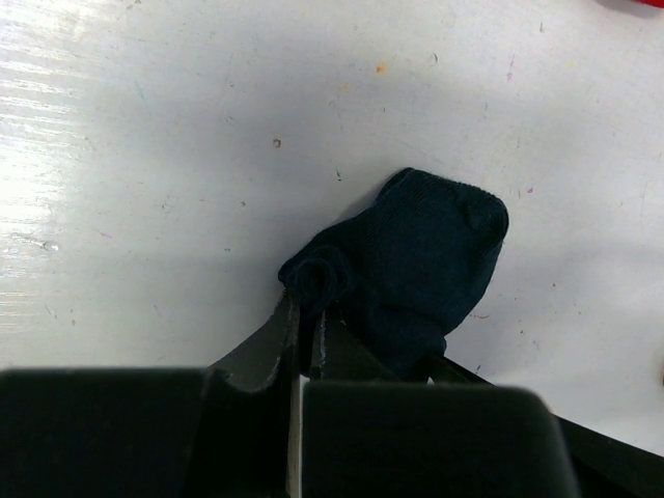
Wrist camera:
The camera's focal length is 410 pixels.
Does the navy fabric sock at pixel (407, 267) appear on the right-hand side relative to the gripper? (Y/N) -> Y.
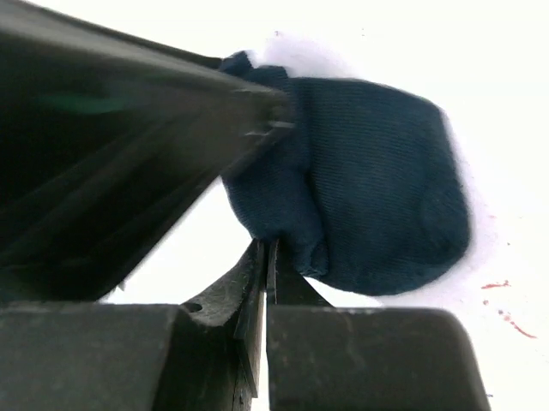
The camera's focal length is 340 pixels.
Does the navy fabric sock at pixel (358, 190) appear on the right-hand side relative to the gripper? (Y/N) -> Y.
